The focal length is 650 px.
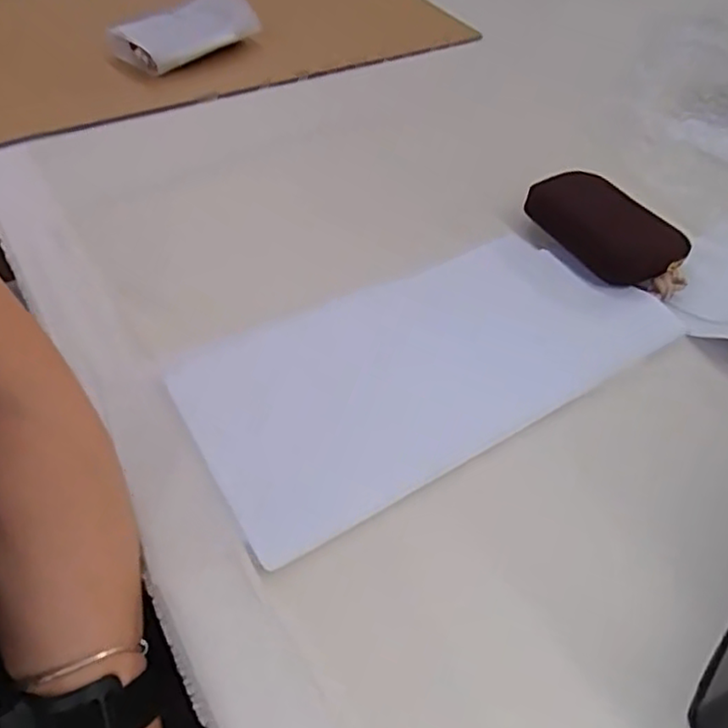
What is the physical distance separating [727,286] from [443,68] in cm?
40.1

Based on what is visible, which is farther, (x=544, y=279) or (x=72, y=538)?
(x=544, y=279)

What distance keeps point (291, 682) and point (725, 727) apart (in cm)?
17.8

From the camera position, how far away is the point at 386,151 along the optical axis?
2.214 ft

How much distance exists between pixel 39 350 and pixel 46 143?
1.200 feet

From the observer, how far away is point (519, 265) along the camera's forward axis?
18.84 inches

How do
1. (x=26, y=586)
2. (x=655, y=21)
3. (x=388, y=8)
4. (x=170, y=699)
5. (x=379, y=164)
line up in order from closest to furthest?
(x=26, y=586) → (x=170, y=699) → (x=379, y=164) → (x=655, y=21) → (x=388, y=8)

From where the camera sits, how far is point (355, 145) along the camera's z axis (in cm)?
67.9

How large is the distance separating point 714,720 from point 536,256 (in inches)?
12.45

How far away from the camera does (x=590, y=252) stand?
476mm

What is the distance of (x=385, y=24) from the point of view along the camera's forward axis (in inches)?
35.37

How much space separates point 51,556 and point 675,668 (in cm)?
28.3

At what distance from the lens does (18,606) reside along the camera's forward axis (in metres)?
0.285

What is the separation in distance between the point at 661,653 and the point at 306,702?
161 millimetres

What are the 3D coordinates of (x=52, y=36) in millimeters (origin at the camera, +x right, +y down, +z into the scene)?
(-380, -400, 779)

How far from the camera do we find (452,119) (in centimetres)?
68.8

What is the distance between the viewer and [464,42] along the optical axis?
0.735 meters

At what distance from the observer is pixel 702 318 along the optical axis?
43.8 cm

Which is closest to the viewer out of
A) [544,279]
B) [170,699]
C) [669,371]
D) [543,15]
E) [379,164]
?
[170,699]

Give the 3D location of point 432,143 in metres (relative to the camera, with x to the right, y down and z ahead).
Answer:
(0.073, -0.234, 0.684)

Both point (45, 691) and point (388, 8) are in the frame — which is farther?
point (388, 8)

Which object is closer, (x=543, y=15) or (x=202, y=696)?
(x=202, y=696)

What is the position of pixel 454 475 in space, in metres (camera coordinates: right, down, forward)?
(0.050, 0.061, 0.356)
